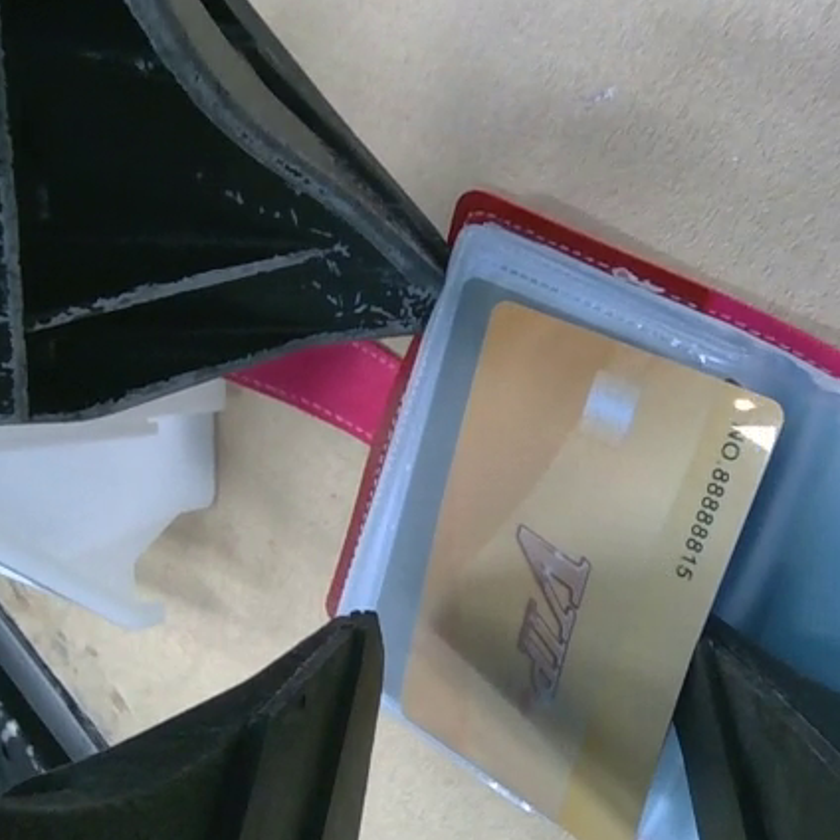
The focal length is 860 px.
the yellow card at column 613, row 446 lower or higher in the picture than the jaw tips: higher
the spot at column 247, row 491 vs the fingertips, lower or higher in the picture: higher
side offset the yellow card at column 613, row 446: 14 mm to the right
